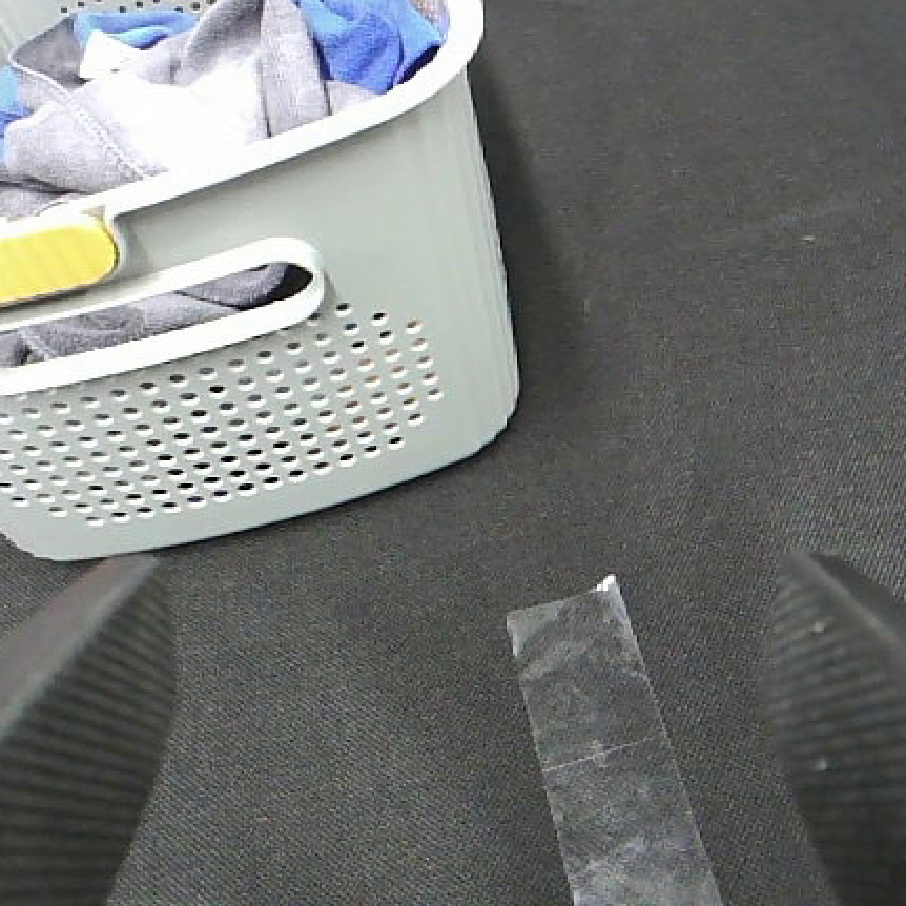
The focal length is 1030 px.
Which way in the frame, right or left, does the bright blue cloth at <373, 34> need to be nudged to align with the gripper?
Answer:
right
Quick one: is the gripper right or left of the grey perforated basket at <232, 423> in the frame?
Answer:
right
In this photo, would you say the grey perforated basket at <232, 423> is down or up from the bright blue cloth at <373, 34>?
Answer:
down
